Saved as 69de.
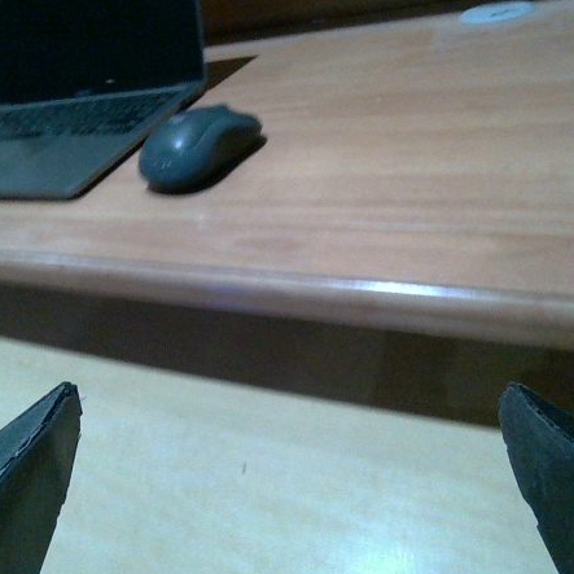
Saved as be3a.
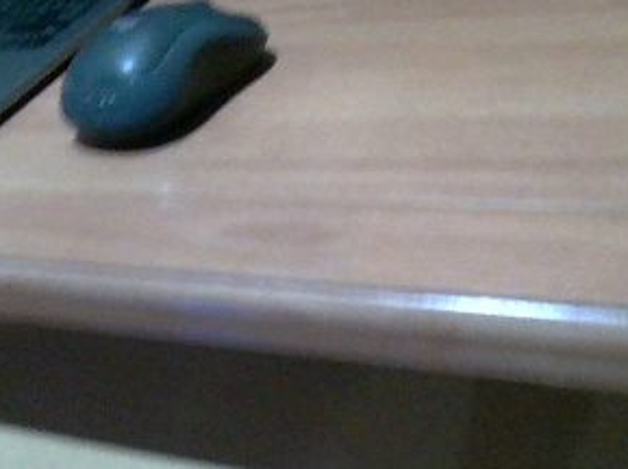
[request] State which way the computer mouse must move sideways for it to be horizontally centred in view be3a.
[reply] right
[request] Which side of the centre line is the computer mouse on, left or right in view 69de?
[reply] left
